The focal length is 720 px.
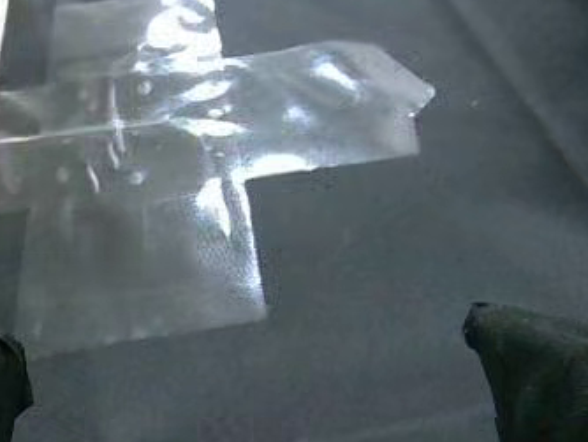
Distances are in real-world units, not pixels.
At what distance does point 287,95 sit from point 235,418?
95 millimetres

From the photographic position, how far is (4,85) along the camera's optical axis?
20.5 centimetres

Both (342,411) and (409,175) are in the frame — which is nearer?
(342,411)

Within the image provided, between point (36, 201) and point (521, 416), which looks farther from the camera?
point (36, 201)

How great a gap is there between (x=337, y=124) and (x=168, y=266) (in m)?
0.060

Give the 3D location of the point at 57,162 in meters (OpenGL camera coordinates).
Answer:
(-0.060, 0.015, -0.182)

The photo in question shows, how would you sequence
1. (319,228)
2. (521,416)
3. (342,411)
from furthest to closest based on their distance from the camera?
(319,228), (342,411), (521,416)

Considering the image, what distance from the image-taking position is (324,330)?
5.81 inches

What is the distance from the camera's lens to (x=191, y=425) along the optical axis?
5.24 inches

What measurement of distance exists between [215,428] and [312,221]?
55 millimetres

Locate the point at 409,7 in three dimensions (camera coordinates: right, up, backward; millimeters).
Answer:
(33, 62, -223)

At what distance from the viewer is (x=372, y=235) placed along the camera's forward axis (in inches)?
6.47

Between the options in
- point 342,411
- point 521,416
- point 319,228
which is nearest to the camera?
point 521,416

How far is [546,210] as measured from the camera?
16.8cm

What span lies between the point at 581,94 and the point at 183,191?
10.3 centimetres

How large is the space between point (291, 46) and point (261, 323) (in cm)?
9.5

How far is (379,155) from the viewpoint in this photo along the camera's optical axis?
18.1 centimetres

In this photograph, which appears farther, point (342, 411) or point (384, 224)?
point (384, 224)

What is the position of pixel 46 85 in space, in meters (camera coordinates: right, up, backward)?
(-0.070, 0.039, -0.204)

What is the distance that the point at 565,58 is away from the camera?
0.668 feet

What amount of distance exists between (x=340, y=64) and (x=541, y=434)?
139mm

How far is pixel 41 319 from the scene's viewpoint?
149 mm

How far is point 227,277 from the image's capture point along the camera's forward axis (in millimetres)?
157
